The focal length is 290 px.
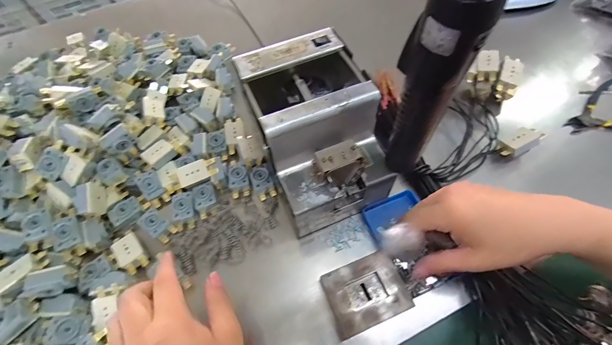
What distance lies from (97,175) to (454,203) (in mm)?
431

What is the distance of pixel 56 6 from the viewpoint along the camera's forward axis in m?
1.663

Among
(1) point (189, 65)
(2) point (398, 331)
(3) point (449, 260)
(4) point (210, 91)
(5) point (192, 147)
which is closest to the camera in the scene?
(3) point (449, 260)

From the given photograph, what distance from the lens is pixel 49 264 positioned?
34.0 cm

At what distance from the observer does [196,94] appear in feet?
1.544

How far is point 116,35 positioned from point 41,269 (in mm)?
404

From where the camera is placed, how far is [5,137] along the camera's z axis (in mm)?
389

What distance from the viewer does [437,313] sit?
1.061 ft

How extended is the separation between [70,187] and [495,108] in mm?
618

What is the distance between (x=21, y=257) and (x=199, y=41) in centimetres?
40.9

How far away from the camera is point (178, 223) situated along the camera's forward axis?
1.252ft

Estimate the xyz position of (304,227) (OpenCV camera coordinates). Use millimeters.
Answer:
(-2, 63, 343)

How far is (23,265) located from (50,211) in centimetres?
6.6

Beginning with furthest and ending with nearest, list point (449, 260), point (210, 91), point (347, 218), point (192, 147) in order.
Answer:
point (210, 91)
point (192, 147)
point (347, 218)
point (449, 260)

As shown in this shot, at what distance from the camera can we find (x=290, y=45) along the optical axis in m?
0.332

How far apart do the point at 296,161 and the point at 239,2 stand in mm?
463

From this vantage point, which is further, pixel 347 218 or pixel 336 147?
pixel 347 218

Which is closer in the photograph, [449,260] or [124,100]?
[449,260]

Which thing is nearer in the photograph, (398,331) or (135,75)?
(398,331)

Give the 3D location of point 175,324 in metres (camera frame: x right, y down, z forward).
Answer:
(-0.105, 0.122, 0.238)

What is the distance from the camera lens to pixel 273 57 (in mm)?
324

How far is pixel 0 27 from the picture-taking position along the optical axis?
1.607 meters

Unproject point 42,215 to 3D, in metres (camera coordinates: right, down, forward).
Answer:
(-0.315, 0.051, 0.353)
